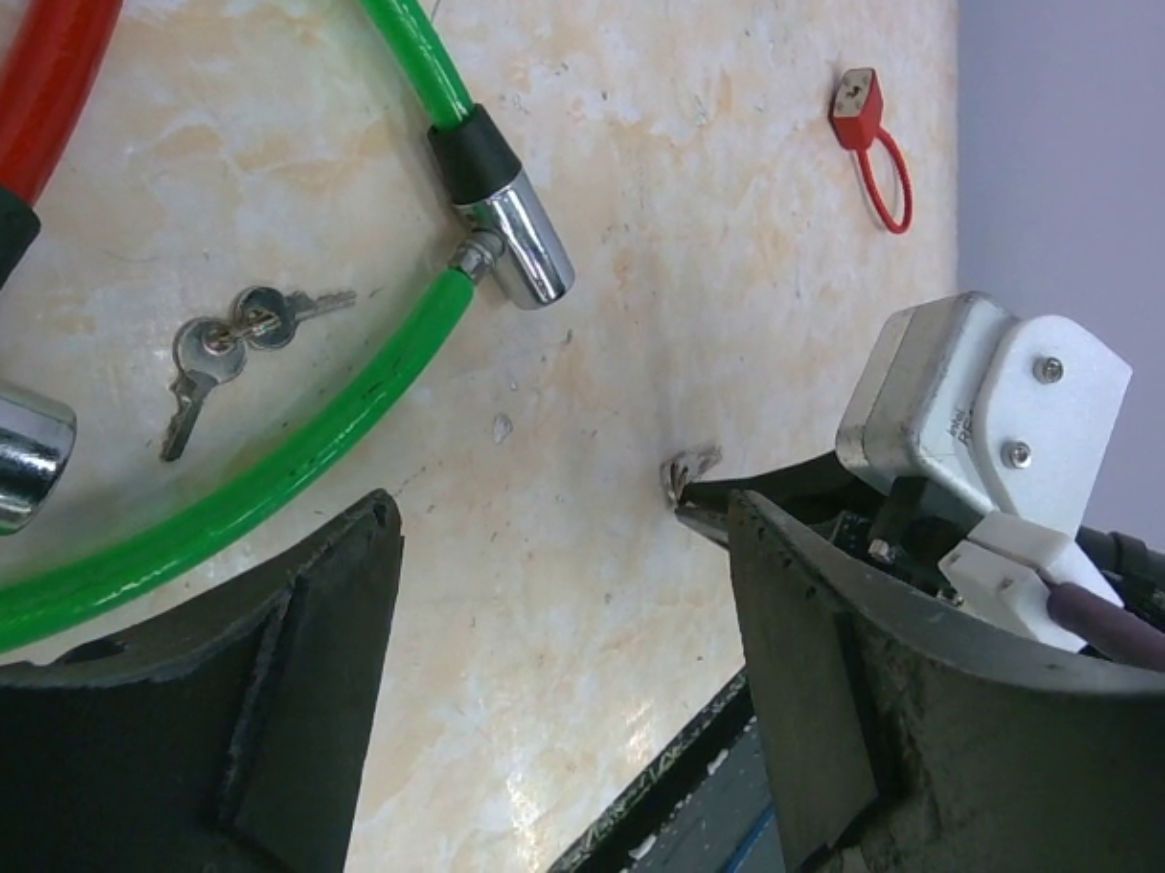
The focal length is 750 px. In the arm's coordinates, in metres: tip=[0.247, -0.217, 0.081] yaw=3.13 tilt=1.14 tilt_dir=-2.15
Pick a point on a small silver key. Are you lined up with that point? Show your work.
Small silver key: pixel (209, 360)
Going straight down, the gripper lands at: (361, 488)
Gap right in the picture ≈ -0.042 m
Gap up in the picture ≈ 0.032 m
Picture right, in the arm's axes = (cos(yaw), sin(yaw)) = (cos(3.13), sin(3.13)) = (-1.000, 0.012)
Picture up, in the arm's axes = (-sin(yaw), cos(yaw)) = (-0.012, -1.000)
Move = gap right · picture right + gap up · picture up = -0.042 · (-1.000, 0.012) + 0.032 · (-0.012, -1.000) = (0.042, -0.033) m
Goal = tip + move = (0.247, -0.217) + (0.042, -0.033) = (0.289, -0.250) m
Distance to move = √(0.042² + (-0.033)²) = 0.053 m
Lined up (within 0.02 m)? 0.053 ≥ 0.02, so no
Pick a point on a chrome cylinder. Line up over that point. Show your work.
Chrome cylinder: pixel (4, 437)
Going straight down, the gripper lands at: (361, 488)
Gap right in the picture ≈ -0.083 m
Gap up in the picture ≈ 0.016 m
Picture right, in the arm's axes = (cos(yaw), sin(yaw)) = (cos(3.13), sin(3.13)) = (-1.000, 0.012)
Picture up, in the arm's axes = (-sin(yaw), cos(yaw)) = (-0.012, -1.000)
Move = gap right · picture right + gap up · picture up = -0.083 · (-1.000, 0.012) + 0.016 · (-0.012, -1.000) = (0.083, -0.017) m
Goal = tip + move = (0.247, -0.217) + (0.083, -0.017) = (0.330, -0.234) m
Distance to move = √(0.083² + (-0.017)²) = 0.085 m
Lined up before the move (within 0.02 m)? 0.085 ≥ 0.02, so no
